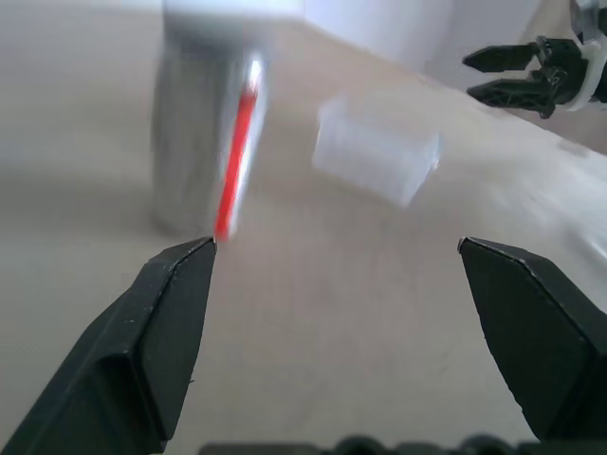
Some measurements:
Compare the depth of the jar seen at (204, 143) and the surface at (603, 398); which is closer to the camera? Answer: the surface at (603, 398)
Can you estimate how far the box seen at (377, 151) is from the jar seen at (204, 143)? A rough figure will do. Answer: 159 millimetres
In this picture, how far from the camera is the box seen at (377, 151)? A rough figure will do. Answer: 293 millimetres
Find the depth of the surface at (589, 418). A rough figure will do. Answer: 62 millimetres
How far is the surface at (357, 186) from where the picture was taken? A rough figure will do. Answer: 300 millimetres
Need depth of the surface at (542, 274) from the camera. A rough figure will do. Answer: 74 millimetres
